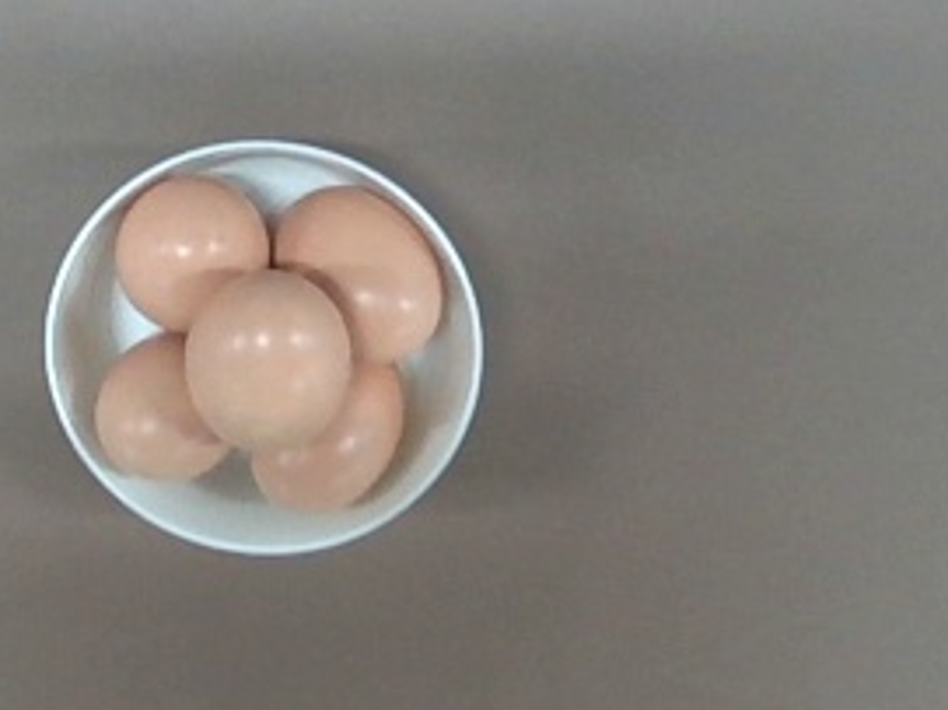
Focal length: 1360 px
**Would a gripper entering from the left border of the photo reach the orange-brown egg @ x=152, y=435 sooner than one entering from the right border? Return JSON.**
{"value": "yes"}

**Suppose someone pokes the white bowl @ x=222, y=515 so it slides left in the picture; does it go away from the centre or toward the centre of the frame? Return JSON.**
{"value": "away from the centre"}

